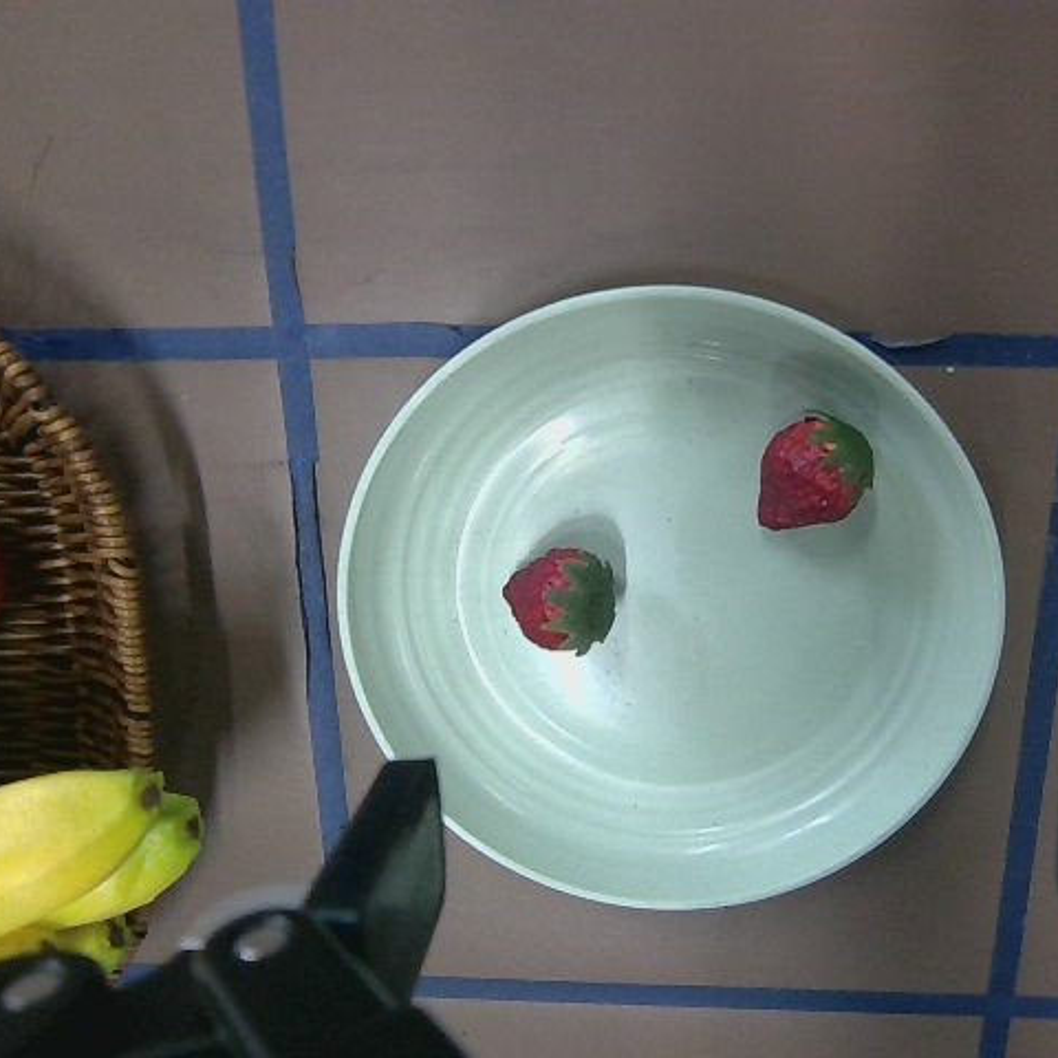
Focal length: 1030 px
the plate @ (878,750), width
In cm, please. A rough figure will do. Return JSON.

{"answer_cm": 20}

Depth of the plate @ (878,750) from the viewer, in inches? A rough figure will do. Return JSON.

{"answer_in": 13}

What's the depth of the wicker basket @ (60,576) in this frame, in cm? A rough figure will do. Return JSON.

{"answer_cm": 32}

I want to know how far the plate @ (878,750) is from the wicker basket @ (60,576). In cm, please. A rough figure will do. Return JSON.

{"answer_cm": 26}

